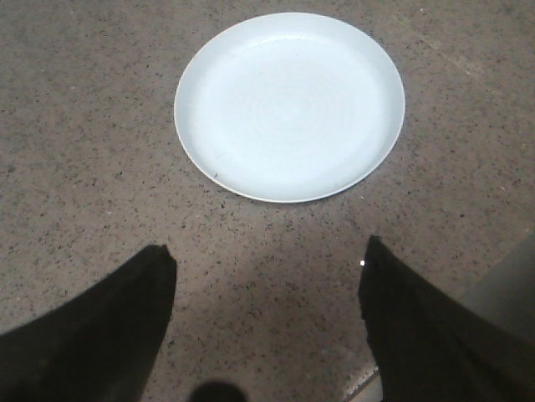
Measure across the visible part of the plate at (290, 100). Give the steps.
Actual span ≈ 18.3 cm
Edge pixels: (174, 107), (404, 107)
Apparent span = 404 - 174 = 230 px
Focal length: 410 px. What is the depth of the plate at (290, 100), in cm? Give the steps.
Depth = focal length × actual span / apparent span = 410 × 18.3 / 230 = 32.6 cm
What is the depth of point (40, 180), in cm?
33.7
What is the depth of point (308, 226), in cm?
30.2
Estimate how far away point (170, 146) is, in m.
0.341
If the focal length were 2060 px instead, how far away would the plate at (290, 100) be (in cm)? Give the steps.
Depth = focal length × actual span / apparent span = 2060 × 18.3 / 230 = 163.9 cm
